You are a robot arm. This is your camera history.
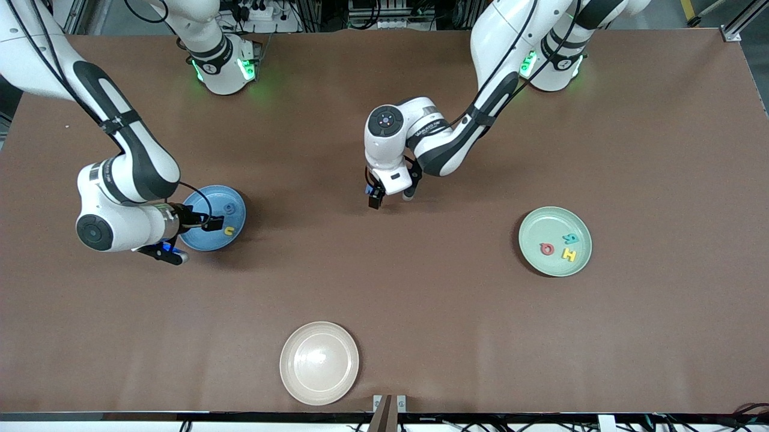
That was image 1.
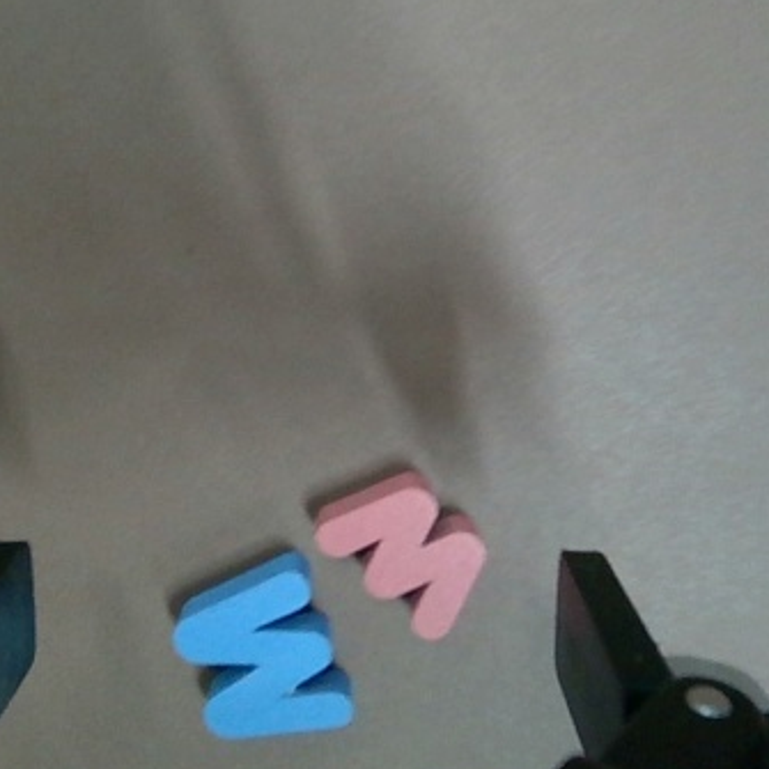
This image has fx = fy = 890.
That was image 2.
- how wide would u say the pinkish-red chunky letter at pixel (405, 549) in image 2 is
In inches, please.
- 1.3 inches
